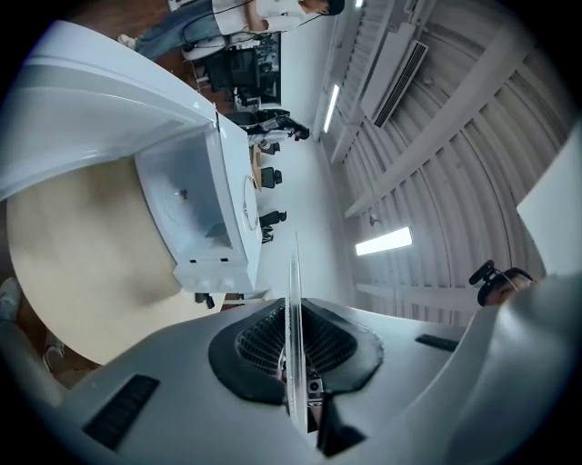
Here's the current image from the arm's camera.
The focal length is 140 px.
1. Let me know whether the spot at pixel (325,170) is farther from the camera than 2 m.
Yes.
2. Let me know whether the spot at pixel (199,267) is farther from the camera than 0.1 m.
Yes.
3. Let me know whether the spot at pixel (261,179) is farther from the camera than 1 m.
Yes.
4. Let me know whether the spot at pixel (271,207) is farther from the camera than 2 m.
Yes.
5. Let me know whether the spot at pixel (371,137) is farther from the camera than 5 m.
No.
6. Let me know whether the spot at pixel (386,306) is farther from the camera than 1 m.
Yes.
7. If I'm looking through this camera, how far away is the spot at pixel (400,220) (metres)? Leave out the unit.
1.9
